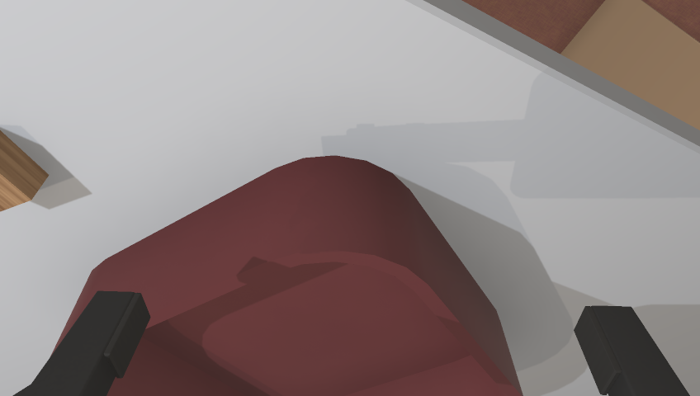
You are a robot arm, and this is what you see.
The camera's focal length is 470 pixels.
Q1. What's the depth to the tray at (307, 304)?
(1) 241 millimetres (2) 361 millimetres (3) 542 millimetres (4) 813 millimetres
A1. (1)

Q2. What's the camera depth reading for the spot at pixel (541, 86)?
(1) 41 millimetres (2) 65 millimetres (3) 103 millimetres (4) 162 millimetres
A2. (4)

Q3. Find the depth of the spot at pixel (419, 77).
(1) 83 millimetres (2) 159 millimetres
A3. (2)

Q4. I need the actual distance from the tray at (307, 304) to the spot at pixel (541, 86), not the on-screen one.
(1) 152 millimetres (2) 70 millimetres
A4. (1)

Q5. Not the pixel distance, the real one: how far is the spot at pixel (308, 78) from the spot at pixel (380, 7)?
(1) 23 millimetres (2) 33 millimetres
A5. (2)

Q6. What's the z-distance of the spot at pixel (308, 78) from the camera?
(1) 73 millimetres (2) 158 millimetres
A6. (2)

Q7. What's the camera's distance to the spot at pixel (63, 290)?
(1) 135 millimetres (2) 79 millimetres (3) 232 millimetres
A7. (3)

